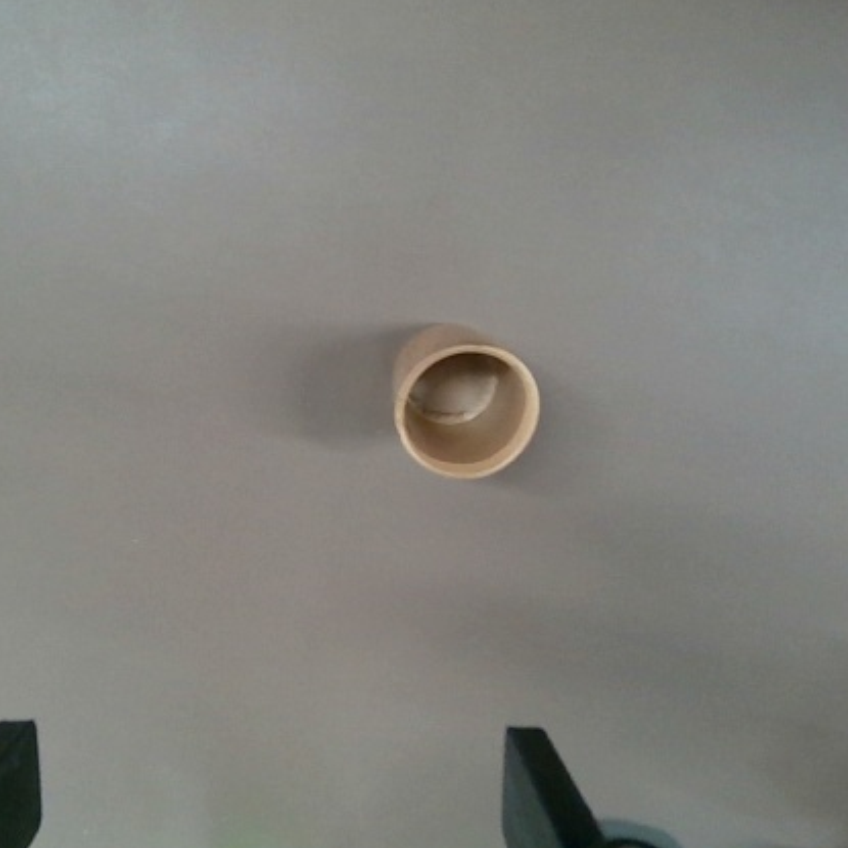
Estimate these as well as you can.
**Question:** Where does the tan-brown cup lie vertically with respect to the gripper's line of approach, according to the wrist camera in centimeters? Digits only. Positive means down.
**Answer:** -5.8

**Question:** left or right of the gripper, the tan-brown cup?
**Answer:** right

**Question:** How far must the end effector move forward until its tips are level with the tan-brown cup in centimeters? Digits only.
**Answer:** 41.0

